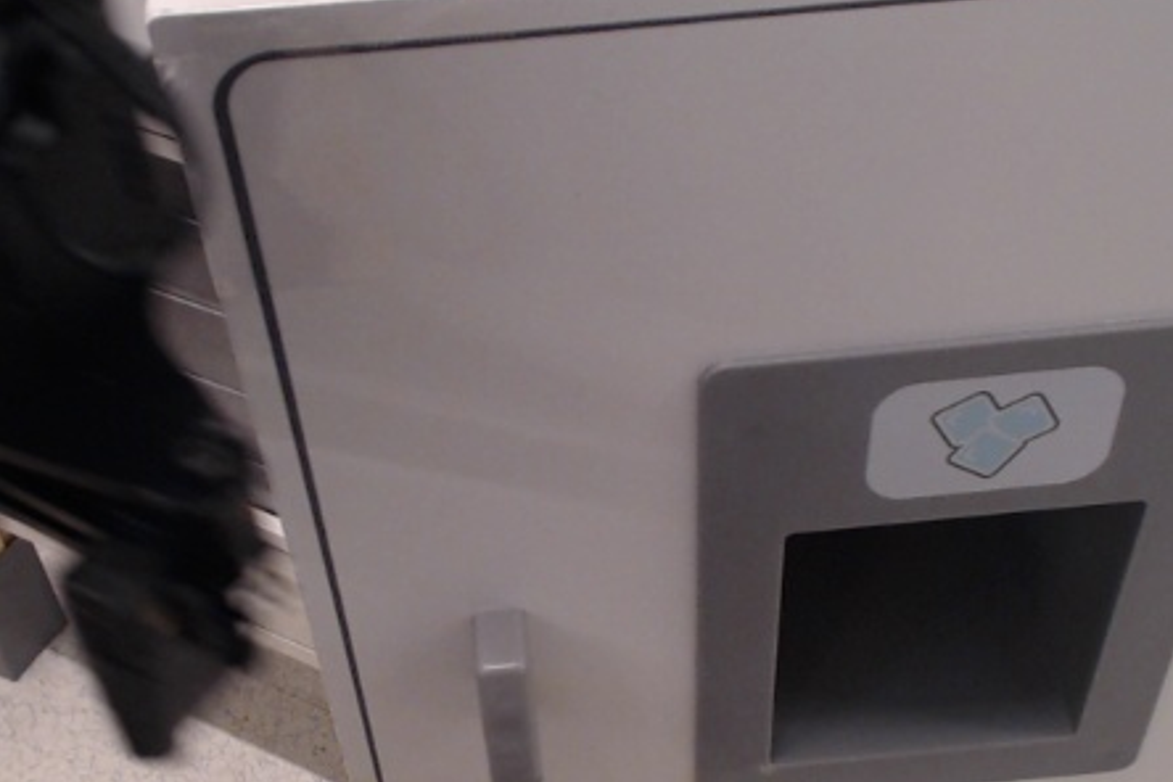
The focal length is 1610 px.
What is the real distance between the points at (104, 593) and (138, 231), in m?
0.052
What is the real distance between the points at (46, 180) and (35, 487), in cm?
4.4
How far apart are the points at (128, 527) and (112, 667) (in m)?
0.026
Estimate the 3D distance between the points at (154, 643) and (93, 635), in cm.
0.9
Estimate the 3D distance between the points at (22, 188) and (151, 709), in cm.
7.7
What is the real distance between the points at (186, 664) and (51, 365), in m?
0.055
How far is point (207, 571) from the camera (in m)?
0.213
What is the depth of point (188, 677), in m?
0.248
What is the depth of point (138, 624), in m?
0.214
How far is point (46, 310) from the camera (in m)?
0.214
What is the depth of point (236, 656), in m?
0.258
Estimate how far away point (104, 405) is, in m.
0.209
